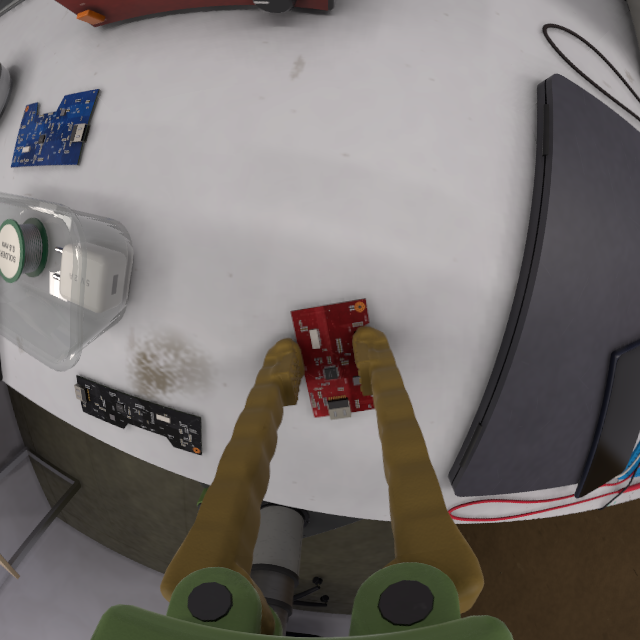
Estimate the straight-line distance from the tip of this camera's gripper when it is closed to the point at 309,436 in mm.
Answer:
63

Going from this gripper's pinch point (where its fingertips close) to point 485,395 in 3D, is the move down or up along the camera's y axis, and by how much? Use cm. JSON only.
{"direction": "down", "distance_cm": 3.0}

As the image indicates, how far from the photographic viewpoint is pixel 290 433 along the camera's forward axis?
194 mm

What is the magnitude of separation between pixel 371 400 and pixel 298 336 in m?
0.06

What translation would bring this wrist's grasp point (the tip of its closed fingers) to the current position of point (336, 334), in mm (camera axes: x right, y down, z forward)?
(5, -12, -1)

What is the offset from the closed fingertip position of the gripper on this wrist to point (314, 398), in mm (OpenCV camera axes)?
(-8, 28, 10)

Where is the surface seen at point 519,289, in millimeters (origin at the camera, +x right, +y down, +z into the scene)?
(120, -18, 157)

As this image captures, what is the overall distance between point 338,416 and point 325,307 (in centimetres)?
6.8

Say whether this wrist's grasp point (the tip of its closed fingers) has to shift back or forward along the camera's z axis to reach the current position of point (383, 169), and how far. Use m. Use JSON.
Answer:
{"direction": "back", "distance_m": 0.024}

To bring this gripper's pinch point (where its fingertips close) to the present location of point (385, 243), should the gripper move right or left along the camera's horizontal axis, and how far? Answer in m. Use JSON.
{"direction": "right", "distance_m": 0.031}

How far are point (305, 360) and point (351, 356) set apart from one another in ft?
0.09

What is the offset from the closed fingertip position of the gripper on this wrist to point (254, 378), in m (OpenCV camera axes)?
(-0.045, 0.016, 0.012)

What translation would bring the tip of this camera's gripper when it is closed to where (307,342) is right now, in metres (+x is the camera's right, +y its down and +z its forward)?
(-0.012, -0.007, 0.001)

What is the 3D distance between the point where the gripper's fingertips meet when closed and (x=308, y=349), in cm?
1.2

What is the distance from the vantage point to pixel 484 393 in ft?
0.59

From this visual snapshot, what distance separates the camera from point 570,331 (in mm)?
148

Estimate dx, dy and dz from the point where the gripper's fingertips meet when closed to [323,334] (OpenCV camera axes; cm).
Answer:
(-0.3, -1.2, -0.1)

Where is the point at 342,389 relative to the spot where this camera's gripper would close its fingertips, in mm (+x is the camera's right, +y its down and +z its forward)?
(9, 22, 7)

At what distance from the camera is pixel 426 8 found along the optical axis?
11.4cm

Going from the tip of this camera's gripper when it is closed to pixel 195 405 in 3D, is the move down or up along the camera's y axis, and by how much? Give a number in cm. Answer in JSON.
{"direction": "down", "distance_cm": 3.9}
